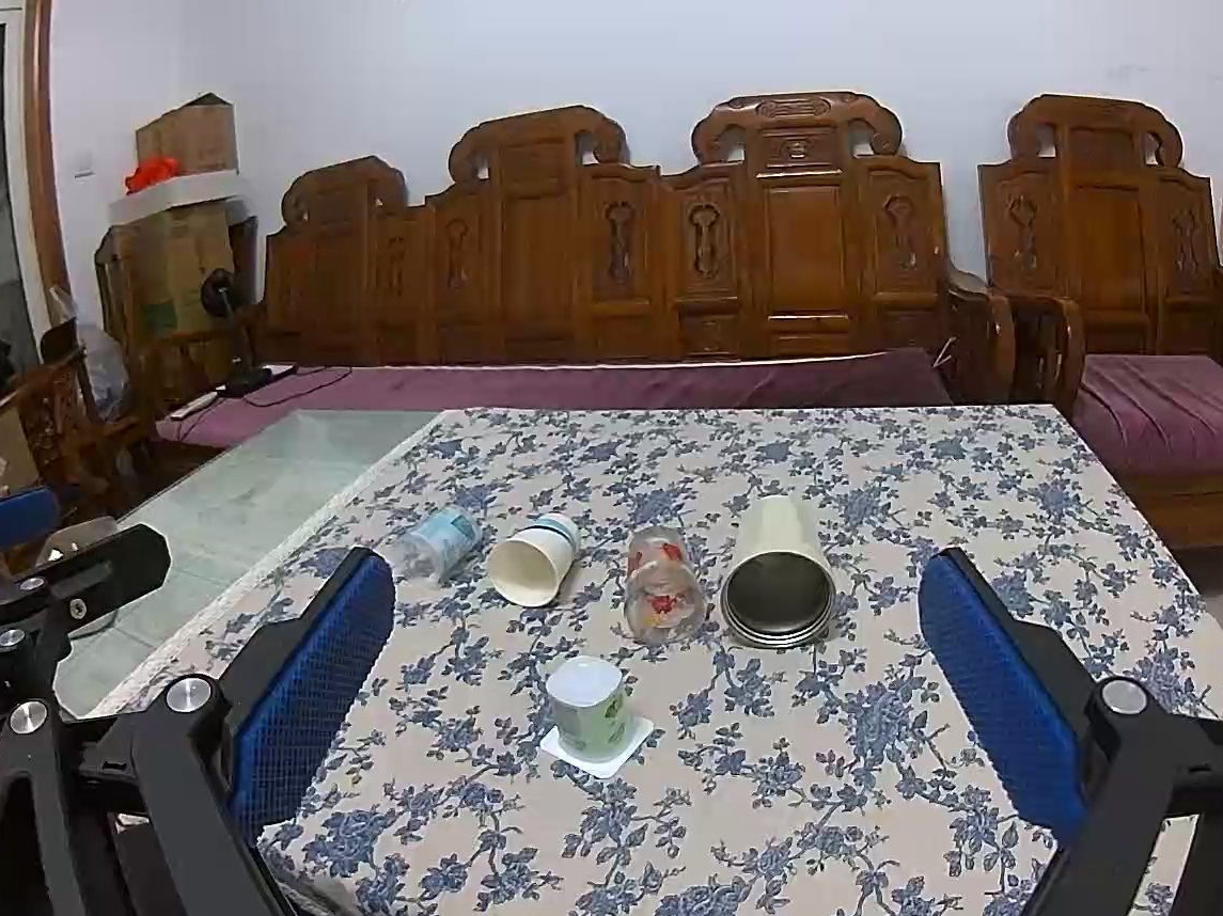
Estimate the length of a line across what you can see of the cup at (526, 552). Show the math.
Real size ≈ 6.4 cm
Endpoints: (503, 540), (565, 574)
Size in the image = √((565 − 503)² + (574 − 540)²) = 71 px
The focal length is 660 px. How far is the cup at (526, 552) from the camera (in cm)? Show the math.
Depth = focal length × real size ÷ size in the image = 660 × 6.4 ÷ 71 = 59.5 cm
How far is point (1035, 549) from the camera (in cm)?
55.5
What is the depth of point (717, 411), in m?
0.98
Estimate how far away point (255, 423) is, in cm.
144.7
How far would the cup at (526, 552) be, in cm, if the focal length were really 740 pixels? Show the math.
Depth = focal length × real size ÷ size in the image = 740 × 6.4 ÷ 71 = 66.7 cm
